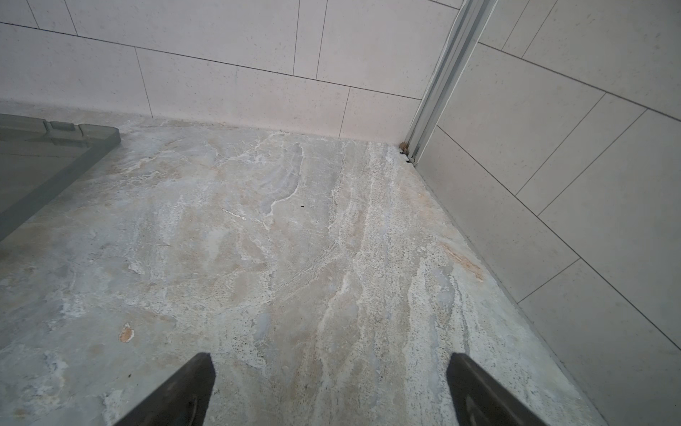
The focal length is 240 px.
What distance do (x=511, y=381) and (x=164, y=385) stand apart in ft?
0.791

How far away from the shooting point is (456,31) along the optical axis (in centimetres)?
41.3

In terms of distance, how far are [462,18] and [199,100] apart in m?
0.433

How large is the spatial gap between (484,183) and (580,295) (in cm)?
16.5

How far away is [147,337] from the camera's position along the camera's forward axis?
154 millimetres

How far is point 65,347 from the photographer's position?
0.139 meters

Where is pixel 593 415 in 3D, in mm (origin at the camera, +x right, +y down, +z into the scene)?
(199, 149, 191)

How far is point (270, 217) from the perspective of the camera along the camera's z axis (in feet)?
0.859

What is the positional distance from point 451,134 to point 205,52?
40.1 centimetres

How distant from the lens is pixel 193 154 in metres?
0.313

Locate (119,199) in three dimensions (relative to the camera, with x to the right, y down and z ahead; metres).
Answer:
(-0.222, -0.013, 0.232)

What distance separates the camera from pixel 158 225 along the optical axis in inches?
8.69

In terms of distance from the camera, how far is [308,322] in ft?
0.615

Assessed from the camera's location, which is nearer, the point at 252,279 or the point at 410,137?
the point at 252,279

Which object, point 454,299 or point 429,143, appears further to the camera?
point 429,143

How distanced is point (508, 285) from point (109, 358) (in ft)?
1.316

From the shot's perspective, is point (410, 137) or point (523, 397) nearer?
point (523, 397)

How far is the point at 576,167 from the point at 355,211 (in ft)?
0.775

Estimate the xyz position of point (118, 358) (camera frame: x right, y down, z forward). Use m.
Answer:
(-0.141, 0.086, 0.142)

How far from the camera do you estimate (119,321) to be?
0.513 ft

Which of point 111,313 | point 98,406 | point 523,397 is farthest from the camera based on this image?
point 523,397

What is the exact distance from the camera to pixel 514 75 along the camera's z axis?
1.097 feet

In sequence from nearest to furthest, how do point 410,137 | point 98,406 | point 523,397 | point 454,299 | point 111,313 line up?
1. point 98,406
2. point 111,313
3. point 523,397
4. point 454,299
5. point 410,137
